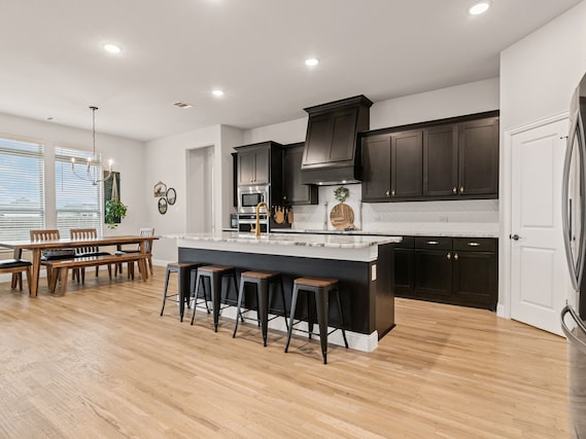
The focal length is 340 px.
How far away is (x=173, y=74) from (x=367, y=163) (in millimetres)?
2996

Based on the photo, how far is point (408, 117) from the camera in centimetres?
522

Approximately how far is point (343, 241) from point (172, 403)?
1734mm

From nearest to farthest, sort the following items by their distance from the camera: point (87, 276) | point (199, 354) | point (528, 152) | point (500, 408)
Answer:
point (500, 408) < point (199, 354) < point (528, 152) < point (87, 276)

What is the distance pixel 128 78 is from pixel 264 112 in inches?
90.7

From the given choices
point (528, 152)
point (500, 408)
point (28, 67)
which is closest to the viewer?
point (500, 408)

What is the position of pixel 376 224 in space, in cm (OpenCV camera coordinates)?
(136, 8, 553)

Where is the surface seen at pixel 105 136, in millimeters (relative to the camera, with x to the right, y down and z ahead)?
(-4169, -1856, 7645)

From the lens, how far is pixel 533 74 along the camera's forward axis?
3444 mm

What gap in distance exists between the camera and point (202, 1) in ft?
9.59

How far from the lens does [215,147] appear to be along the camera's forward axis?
23.0 feet

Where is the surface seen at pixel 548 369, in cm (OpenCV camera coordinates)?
(190, 112, 251)

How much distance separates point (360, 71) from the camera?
4.35 m

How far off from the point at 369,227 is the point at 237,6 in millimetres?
3707

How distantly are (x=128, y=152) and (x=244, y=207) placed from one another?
3523 millimetres

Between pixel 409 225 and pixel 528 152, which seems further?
pixel 409 225

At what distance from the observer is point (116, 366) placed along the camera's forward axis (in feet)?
8.71

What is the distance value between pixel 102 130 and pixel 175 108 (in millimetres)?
2453

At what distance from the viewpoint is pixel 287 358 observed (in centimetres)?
279

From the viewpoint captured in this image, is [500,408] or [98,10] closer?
[500,408]

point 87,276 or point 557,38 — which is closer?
point 557,38

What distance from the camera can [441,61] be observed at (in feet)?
13.3

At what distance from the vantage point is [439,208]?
4.93m
